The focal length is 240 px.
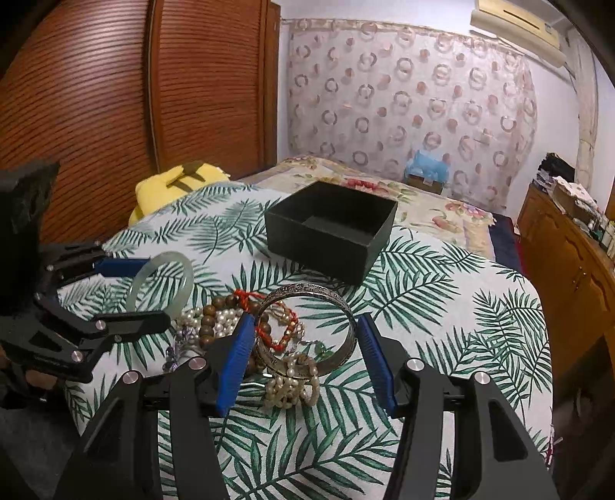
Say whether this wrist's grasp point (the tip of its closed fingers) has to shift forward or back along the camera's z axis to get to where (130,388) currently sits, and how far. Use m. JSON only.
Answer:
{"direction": "back", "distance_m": 0.073}

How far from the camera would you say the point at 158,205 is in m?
0.57

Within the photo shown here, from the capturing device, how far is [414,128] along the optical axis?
1.64m

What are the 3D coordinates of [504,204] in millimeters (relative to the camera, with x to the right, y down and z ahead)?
(1728, -485, 1495)

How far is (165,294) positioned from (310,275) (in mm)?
172

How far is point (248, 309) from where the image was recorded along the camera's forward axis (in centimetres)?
21.7

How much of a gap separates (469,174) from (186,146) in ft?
6.73

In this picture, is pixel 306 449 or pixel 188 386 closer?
pixel 188 386

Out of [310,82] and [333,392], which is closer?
[333,392]

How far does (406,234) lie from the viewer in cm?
33.1

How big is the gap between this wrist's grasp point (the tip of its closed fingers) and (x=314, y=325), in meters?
0.09

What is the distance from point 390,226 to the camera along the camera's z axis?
11.78 inches

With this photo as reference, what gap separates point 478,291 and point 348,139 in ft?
6.80

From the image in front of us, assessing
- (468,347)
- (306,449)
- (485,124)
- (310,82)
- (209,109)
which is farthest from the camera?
(310,82)

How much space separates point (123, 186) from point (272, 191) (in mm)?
719

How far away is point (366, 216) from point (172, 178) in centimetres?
64.6

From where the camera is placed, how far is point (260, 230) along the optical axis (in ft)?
1.12

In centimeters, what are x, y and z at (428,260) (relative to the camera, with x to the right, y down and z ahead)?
(16.4, 0.2, 29.1)

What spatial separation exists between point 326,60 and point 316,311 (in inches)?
90.30

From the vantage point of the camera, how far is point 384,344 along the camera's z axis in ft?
0.29

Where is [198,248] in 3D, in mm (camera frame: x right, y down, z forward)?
(-150, -16, 305)

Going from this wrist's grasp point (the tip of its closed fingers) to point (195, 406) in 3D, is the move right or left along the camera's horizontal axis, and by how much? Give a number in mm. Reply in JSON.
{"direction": "left", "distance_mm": 35}

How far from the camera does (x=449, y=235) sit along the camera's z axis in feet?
2.92

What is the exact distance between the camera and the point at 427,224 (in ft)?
3.14

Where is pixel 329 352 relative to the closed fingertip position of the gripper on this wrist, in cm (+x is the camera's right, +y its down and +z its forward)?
(1.9, 4.3, 6.3)

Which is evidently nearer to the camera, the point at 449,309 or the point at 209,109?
the point at 449,309

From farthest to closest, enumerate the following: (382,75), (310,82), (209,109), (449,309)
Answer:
(310,82) → (382,75) → (209,109) → (449,309)
